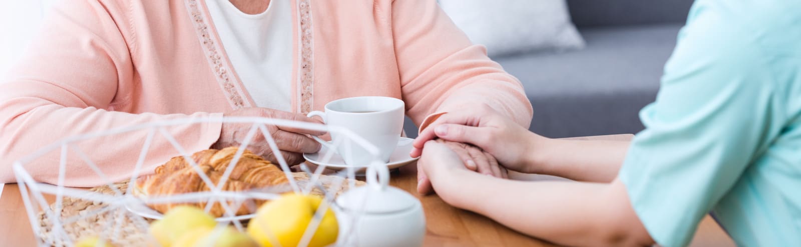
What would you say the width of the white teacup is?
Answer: 0.120 m
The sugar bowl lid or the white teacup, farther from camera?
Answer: the white teacup
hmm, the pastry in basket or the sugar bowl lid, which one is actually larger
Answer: the pastry in basket
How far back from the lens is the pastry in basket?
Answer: 1.030 m
